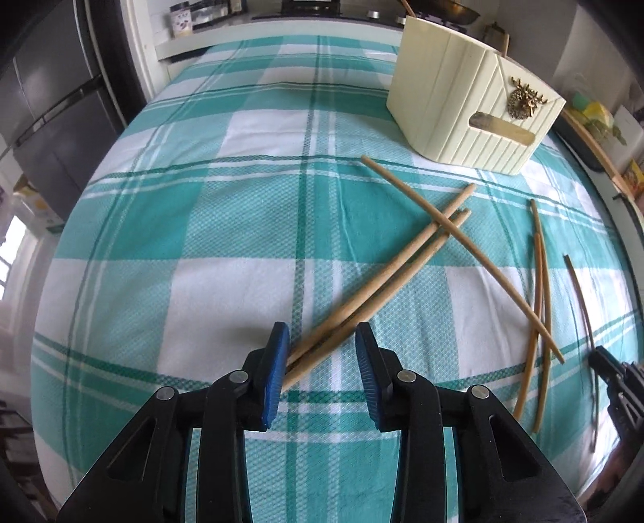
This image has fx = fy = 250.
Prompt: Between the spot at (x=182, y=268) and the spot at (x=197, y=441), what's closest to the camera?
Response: the spot at (x=197, y=441)

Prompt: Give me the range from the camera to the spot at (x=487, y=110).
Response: around 14.3 centimeters

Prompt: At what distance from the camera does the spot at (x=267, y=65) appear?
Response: around 30.6 centimeters

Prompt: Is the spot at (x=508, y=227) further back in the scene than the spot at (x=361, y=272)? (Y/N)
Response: Y

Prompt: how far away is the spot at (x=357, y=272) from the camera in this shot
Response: around 15.0 centimeters

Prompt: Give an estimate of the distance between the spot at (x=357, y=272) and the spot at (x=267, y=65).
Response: around 38.6 centimeters

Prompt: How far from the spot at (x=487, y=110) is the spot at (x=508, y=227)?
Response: around 10.7 centimeters

